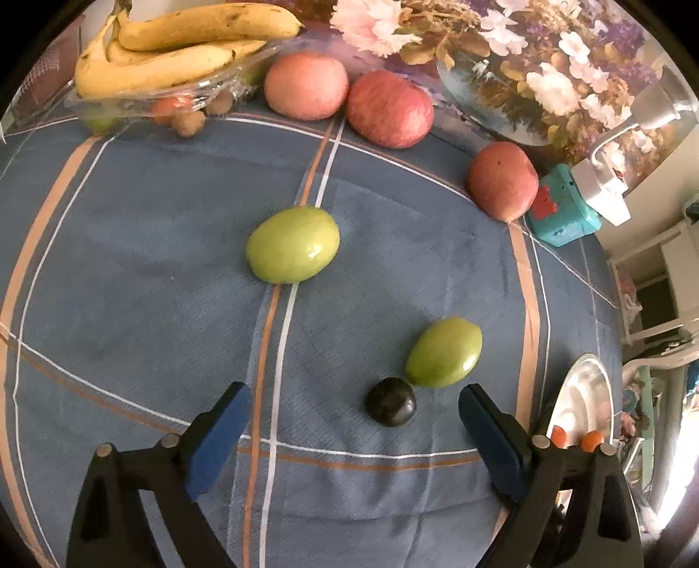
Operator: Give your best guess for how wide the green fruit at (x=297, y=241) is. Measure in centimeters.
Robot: 5.0 centimeters
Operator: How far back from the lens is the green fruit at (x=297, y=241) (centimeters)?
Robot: 12.7 centimeters
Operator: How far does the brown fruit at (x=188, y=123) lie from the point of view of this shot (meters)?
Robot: 0.137 meters
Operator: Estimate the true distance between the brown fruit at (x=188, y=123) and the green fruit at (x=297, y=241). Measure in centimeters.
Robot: 14.1 centimeters
